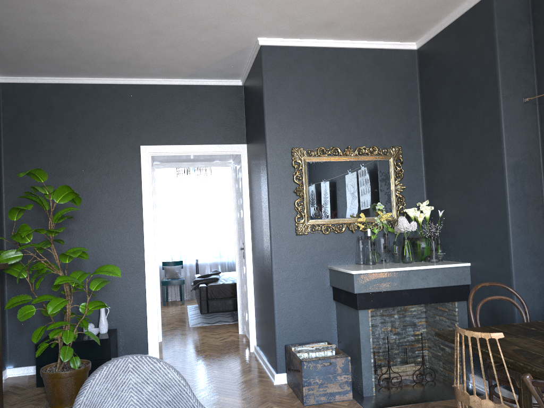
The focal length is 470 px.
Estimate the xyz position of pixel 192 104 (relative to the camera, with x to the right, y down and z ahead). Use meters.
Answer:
(-0.87, -1.17, 5.15)

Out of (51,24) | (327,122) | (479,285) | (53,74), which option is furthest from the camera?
(53,74)

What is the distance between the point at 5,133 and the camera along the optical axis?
4770 millimetres

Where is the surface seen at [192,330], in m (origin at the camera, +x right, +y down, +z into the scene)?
(-1.09, 1.63, 6.43)

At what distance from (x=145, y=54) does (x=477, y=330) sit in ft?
11.8

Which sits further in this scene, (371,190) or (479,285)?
(371,190)

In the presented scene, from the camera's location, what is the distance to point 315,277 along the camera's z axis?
13.6 ft

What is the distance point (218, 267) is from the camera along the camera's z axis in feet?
31.5

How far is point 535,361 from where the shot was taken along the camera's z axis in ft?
6.30

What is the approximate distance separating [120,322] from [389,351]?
8.90 feet

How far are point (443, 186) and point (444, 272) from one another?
2.62ft

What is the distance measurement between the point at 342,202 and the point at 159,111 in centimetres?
227

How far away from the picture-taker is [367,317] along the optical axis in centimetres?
365

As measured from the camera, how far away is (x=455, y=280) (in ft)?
12.3

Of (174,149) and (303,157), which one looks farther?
(174,149)

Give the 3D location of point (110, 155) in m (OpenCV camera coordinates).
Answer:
(-1.70, -0.59, 4.96)

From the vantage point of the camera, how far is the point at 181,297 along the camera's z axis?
9.34 meters

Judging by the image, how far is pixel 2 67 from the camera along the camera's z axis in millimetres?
4522

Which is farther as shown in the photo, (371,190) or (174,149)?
(174,149)

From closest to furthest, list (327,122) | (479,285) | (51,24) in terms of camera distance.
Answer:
(479,285)
(51,24)
(327,122)

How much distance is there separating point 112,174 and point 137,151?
1.19 feet

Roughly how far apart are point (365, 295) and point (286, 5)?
2279 mm

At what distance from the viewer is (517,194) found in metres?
3.33
